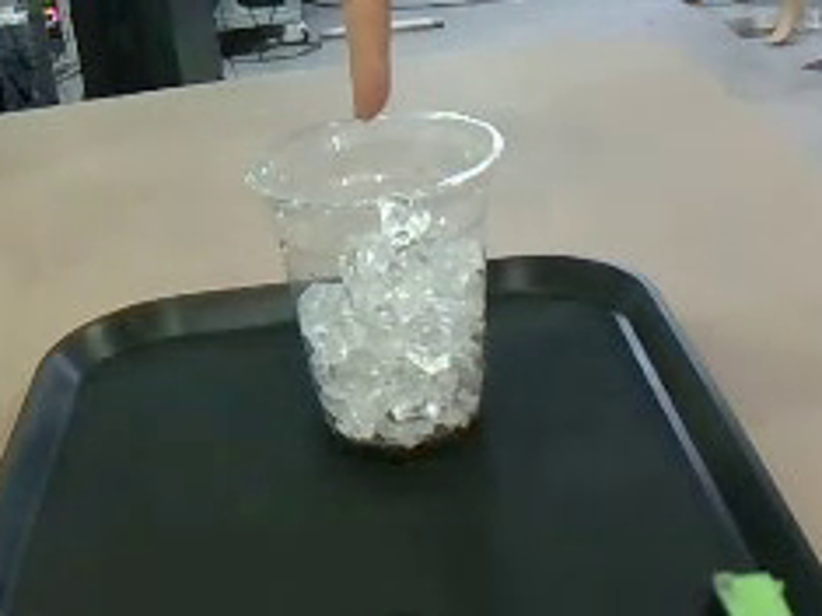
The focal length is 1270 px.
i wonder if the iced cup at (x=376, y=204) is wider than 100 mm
No

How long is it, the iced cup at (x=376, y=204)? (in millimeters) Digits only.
111

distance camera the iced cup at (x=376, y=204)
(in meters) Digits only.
0.400

